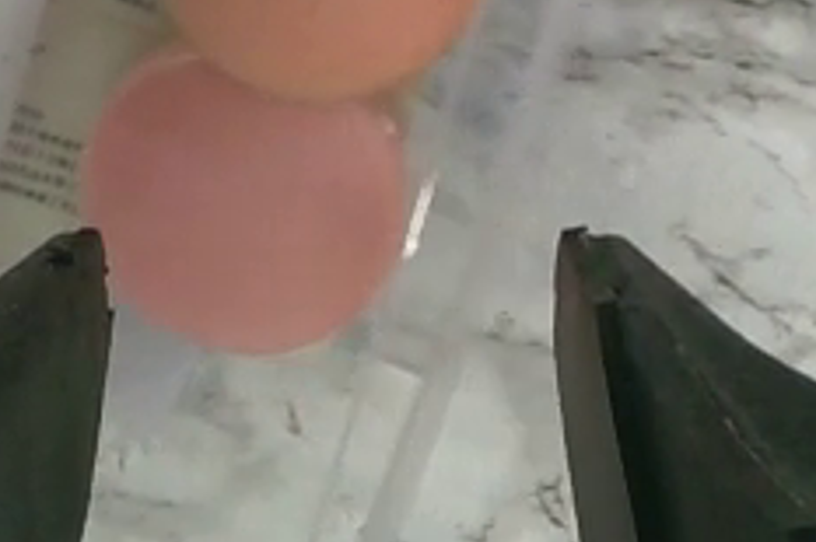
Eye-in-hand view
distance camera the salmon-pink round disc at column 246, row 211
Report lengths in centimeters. 22.3 cm
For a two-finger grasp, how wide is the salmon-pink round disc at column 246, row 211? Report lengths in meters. 0.055 m
